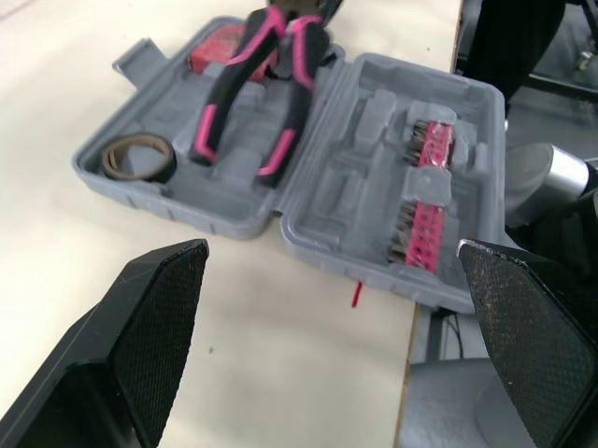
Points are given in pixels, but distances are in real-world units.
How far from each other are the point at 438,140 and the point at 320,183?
0.09 meters

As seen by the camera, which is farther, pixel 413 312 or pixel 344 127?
pixel 344 127

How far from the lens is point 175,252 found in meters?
0.08

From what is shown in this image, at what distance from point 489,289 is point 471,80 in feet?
0.85

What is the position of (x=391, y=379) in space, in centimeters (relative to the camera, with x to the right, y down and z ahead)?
(4.4, 7.6, 17.5)

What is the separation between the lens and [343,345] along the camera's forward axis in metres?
0.18

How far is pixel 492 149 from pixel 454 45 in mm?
181

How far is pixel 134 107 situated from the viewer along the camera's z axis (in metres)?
0.25

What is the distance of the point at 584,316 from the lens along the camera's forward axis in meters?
0.06

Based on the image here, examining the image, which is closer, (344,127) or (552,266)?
(552,266)

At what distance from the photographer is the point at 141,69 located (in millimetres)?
259

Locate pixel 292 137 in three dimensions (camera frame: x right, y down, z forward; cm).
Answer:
(-0.4, -4.5, 19.5)

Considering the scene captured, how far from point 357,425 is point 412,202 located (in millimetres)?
128

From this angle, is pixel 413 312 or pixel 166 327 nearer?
pixel 166 327

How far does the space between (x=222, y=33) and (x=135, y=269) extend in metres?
0.28

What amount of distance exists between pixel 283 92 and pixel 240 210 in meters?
0.12

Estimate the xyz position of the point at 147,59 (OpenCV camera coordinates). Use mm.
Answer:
(-112, -118, 263)

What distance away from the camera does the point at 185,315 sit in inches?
3.32

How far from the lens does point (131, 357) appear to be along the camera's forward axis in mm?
61

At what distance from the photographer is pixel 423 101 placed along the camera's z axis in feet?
0.96

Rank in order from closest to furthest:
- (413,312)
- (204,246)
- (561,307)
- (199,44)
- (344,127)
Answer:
1. (561,307)
2. (204,246)
3. (413,312)
4. (344,127)
5. (199,44)

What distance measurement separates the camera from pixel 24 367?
0.16 meters

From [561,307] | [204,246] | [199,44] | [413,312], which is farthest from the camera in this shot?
[199,44]
